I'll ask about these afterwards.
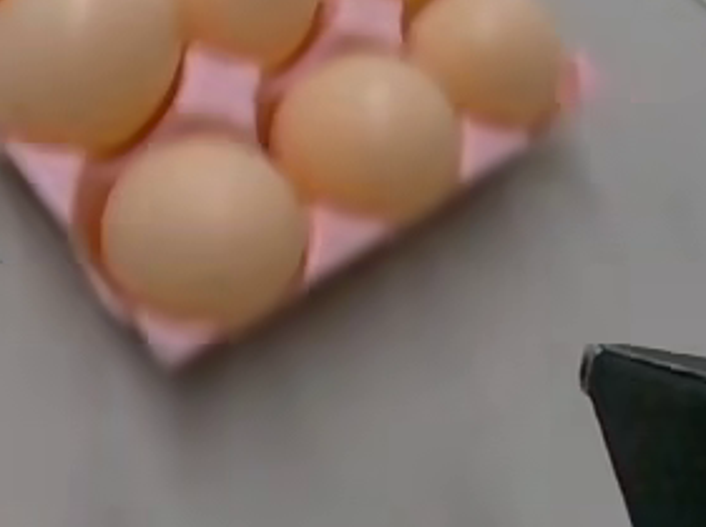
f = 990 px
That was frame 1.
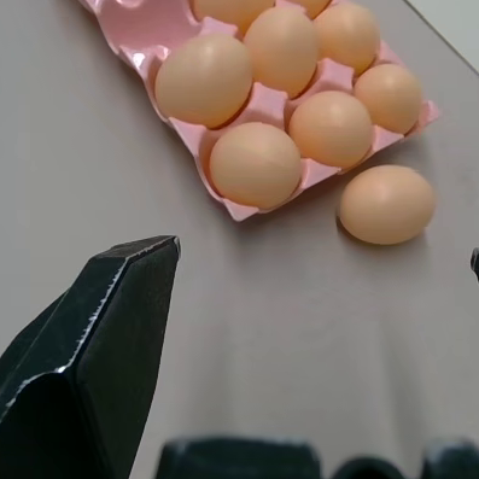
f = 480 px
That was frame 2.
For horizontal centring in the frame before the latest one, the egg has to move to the right.
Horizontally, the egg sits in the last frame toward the right.
